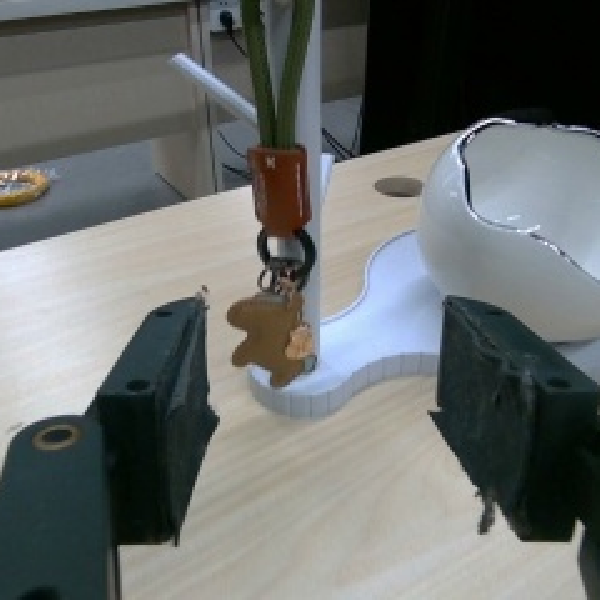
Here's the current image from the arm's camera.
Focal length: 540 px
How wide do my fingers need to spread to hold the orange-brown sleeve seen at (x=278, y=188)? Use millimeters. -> ~21 mm
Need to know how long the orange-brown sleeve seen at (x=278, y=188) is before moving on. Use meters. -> ~0.034 m
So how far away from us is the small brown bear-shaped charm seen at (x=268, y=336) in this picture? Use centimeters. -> ~24.9 cm
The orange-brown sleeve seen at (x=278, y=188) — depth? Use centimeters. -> ~20.7 cm
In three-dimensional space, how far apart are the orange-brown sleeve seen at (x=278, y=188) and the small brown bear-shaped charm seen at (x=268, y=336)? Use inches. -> ~2.8 in
